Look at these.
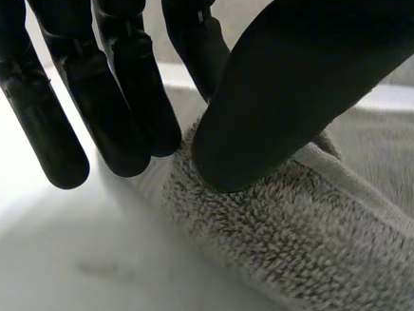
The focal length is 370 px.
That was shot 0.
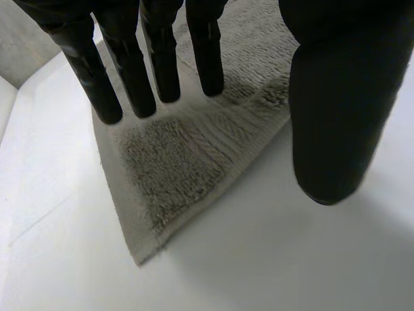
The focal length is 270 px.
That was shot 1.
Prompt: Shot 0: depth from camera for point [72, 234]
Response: around 0.179 m

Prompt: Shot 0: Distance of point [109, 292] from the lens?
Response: around 0.145 m

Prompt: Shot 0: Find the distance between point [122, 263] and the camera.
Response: around 0.161 m

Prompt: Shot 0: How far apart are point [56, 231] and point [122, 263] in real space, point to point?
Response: around 0.044 m

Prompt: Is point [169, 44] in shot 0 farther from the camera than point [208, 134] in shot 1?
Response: yes

